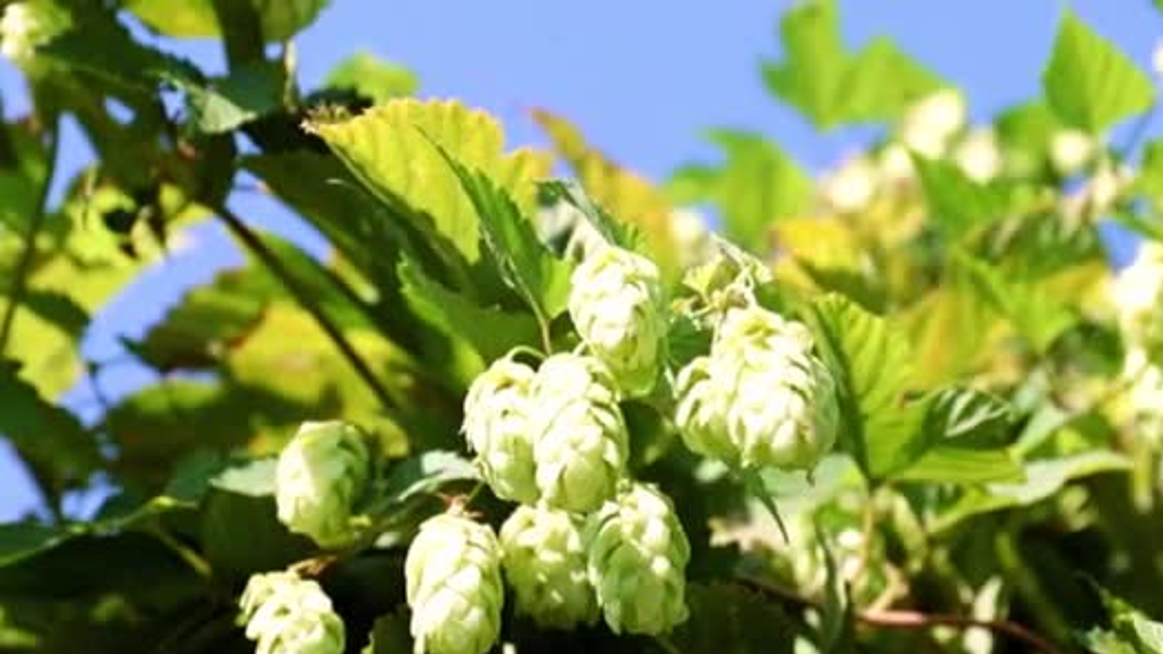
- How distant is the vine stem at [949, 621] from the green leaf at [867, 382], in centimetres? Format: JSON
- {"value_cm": 6.4}
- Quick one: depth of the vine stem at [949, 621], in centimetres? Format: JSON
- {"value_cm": 82.6}
